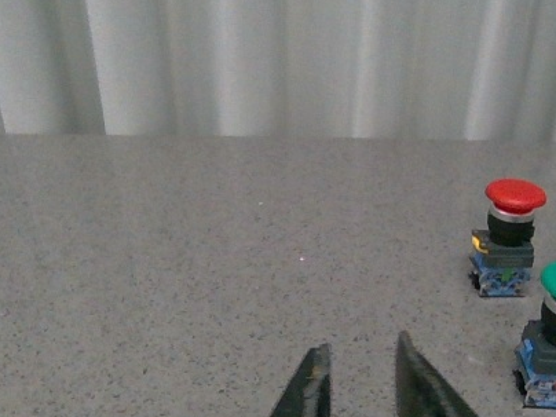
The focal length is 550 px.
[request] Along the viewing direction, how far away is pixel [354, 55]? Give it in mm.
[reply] 644 mm or so.
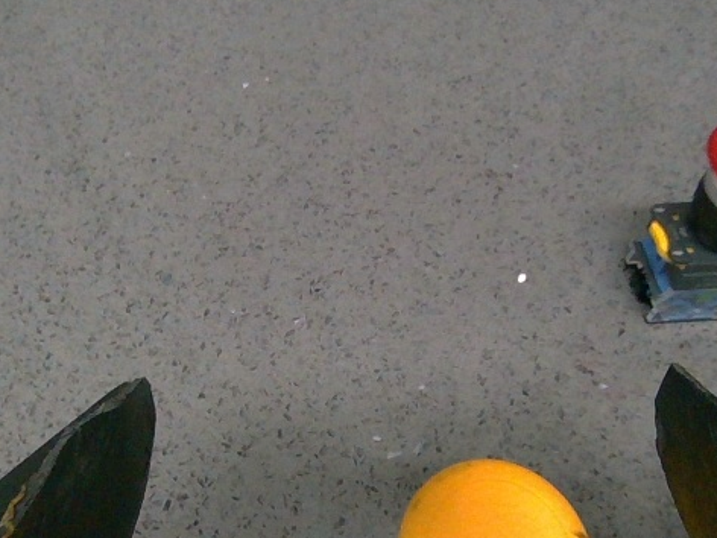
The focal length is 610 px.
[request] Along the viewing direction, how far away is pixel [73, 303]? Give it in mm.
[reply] 239 mm or so.
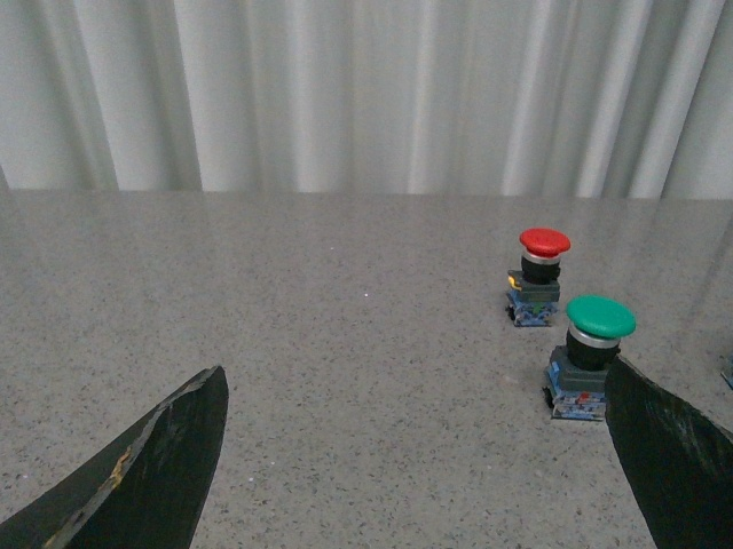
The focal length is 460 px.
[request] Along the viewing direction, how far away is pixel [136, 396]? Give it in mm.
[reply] 312 mm or so.
